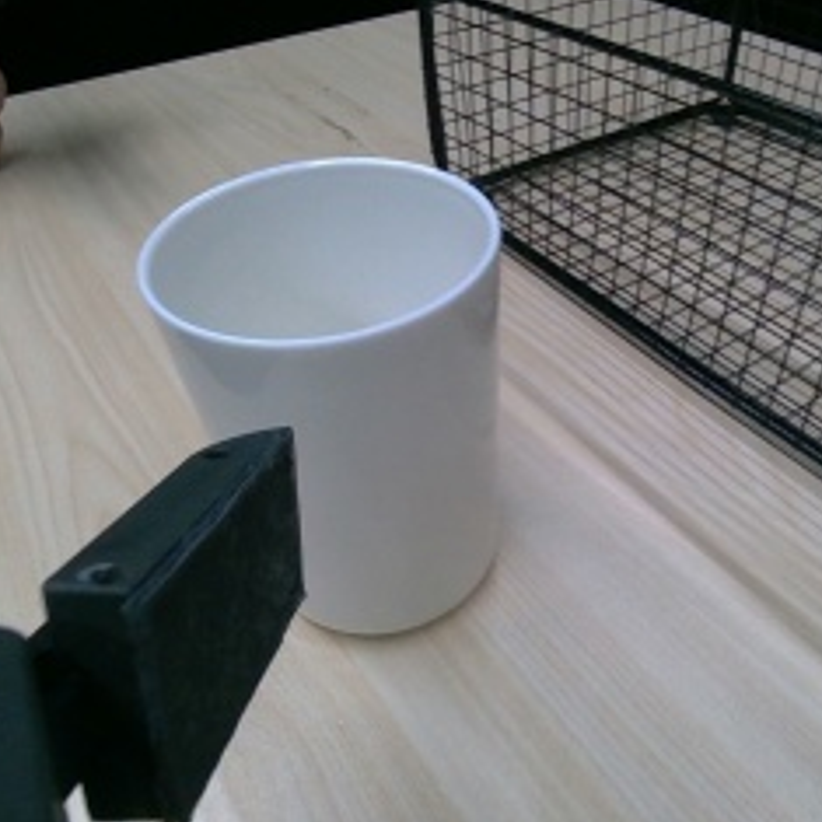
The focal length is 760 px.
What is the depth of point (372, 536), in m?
0.169
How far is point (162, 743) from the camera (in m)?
0.064
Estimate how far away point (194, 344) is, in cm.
13.4
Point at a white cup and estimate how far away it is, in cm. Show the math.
Location: (320, 267)
Opposite edges: (318, 162), (318, 620)
Apparent size = 620 - 162 = 458 px
True size: about 11.4 cm
Depth = focal length * true size / apparent size = 760 * 11.4 / 458 = 18.9 cm
